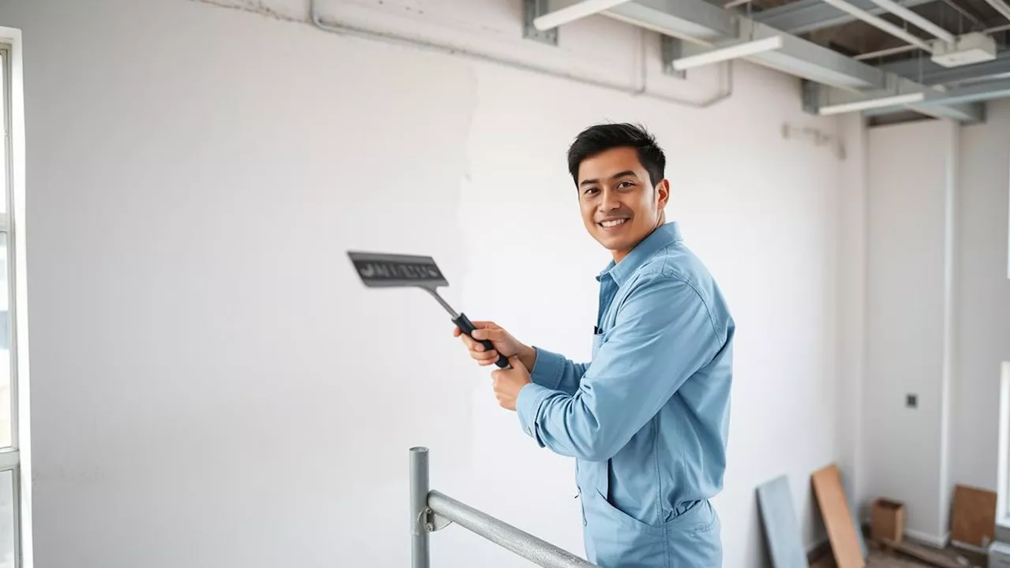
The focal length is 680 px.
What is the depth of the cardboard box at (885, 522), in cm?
454.7
